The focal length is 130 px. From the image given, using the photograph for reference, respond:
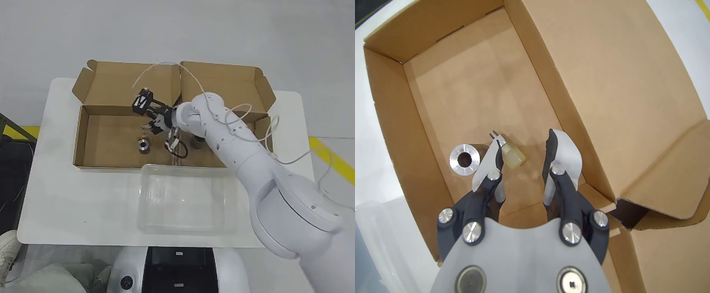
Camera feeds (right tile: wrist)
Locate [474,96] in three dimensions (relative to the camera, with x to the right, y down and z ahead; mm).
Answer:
(-84, -68, 205)

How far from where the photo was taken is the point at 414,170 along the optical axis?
170mm

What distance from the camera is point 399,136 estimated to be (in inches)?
6.63

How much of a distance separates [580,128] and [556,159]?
5.7 centimetres

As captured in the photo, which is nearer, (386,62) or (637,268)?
(637,268)

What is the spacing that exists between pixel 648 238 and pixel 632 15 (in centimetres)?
32.4

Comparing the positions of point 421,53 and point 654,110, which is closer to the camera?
point 654,110

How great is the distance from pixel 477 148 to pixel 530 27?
151mm

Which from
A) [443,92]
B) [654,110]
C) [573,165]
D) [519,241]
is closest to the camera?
[519,241]

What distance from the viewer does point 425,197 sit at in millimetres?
168

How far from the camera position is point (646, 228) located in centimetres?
11.5

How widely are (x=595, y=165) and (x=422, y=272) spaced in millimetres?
348

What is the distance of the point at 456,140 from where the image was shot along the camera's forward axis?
0.680ft

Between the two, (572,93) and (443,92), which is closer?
(572,93)

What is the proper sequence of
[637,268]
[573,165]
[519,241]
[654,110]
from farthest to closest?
[654,110], [637,268], [573,165], [519,241]

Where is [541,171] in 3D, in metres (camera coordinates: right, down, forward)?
(0.018, 0.045, 0.194)

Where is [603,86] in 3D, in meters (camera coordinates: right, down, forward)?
(0.081, -0.058, 0.140)

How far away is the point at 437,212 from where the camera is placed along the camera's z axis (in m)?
0.17

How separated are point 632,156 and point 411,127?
29.3 cm

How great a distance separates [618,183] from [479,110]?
0.660 feet

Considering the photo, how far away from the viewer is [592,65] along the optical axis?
14.1cm

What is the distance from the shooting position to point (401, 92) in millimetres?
196

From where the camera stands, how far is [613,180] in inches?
4.90
